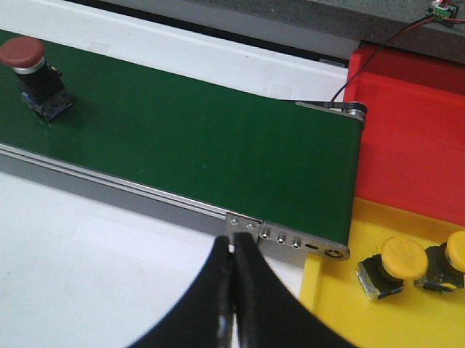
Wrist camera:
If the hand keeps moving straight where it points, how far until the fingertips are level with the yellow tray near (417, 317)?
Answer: Along the gripper's pointing direction, the yellow tray near (417, 317) lies ahead of the fingertips by 177 millimeters.
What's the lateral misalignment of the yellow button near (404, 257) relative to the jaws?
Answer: I need to move sideways to line up with the yellow button near (404, 257), and the move is 142 millimeters right.
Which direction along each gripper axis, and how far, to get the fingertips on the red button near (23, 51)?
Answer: My fingers reach the red button near (23, 51) once I move 184 millimeters left, 54 millimeters up and 229 millimeters forward.
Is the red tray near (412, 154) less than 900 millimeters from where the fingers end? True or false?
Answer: true
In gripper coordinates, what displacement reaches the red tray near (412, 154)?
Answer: The TCP reaches the red tray near (412, 154) after a tool-frame translation of 223 millimeters right, 74 millimeters down and 333 millimeters forward.
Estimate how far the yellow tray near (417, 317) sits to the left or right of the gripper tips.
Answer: Laterally, the yellow tray near (417, 317) lies away from the gripper tips by 176 millimeters right.
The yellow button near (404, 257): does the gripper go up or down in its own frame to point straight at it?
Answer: In the gripper's own frame, pointing straight at the yellow button near (404, 257) requires the gripper to move down.
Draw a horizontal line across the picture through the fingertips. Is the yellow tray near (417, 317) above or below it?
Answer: The yellow tray near (417, 317) appears below the fingertips in the picture.
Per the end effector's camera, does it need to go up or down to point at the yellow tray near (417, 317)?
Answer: To line up on the yellow tray near (417, 317), the camera view shows the gripper should go down.
